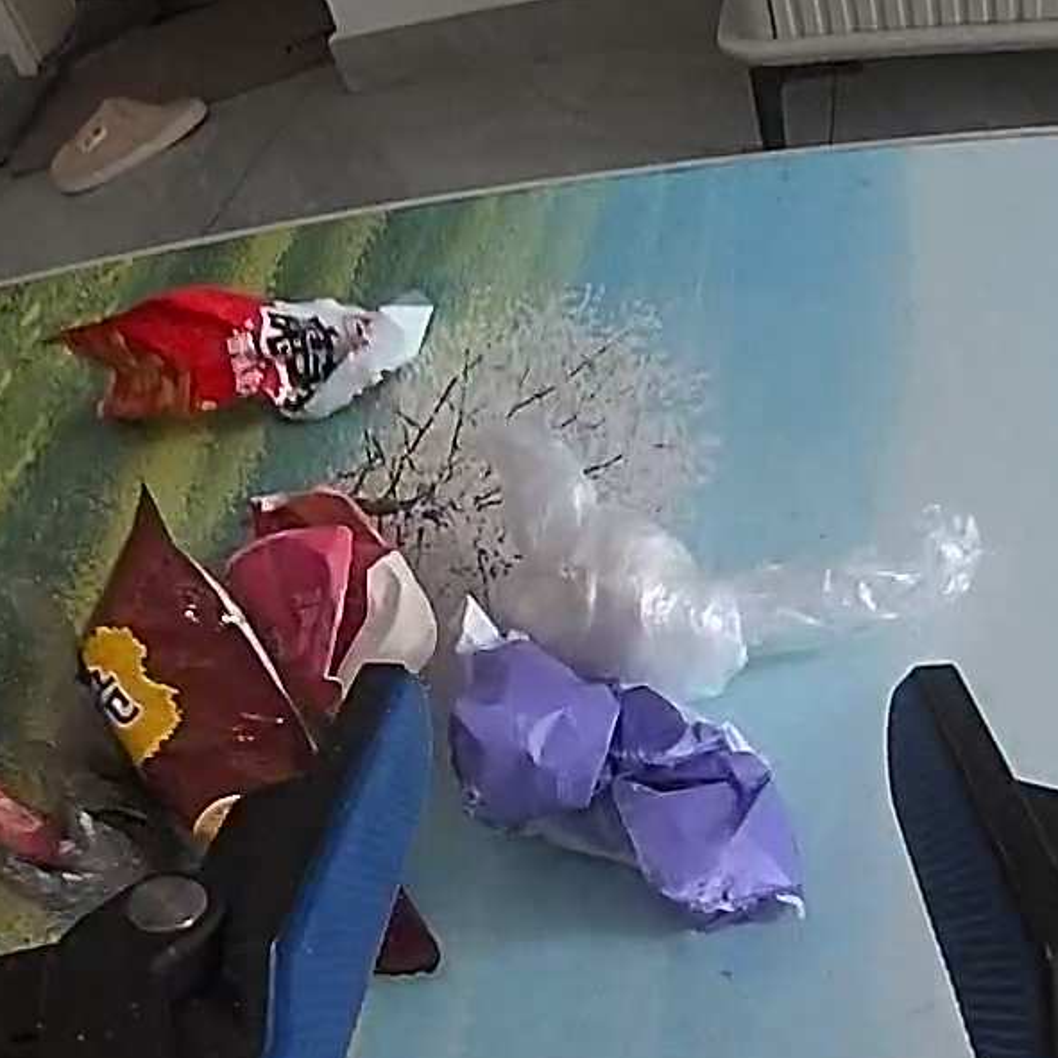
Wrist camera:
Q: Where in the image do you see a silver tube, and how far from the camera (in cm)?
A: no silver tube in view
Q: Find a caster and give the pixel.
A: not in frame
